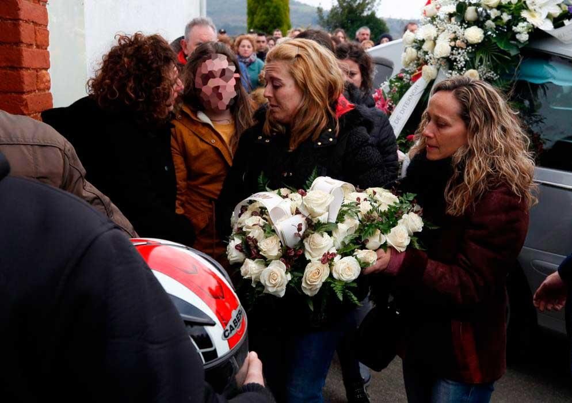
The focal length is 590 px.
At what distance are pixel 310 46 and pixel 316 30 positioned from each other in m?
1.85

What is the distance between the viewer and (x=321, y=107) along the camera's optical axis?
2.62m

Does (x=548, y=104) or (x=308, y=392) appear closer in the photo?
(x=308, y=392)

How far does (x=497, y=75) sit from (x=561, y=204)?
1.02 meters

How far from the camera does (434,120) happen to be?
2357 mm

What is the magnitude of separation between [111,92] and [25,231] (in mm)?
1978

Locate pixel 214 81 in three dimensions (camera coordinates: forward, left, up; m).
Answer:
(3.26, 0.39, 0.66)

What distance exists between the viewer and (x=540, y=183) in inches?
148

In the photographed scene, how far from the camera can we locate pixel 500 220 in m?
2.13

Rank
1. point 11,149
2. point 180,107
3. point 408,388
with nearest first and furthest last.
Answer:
point 11,149
point 408,388
point 180,107

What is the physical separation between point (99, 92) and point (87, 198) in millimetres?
1036

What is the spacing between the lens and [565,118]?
3.79m

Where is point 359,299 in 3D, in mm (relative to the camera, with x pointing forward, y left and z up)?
(2377, -293, -390)

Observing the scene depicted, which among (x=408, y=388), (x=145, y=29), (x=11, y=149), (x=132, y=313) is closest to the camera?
(x=132, y=313)

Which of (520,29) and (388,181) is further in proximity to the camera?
(520,29)

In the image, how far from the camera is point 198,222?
10.5 feet

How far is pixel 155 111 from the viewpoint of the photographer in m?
2.74

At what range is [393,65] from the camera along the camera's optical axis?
7863mm

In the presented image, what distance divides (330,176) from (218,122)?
3.31 feet

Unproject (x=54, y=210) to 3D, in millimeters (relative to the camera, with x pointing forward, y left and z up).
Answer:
(865, 336, -14)

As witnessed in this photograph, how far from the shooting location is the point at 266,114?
9.16 feet

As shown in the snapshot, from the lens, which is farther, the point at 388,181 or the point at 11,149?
the point at 388,181

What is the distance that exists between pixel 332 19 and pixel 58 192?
1509 inches
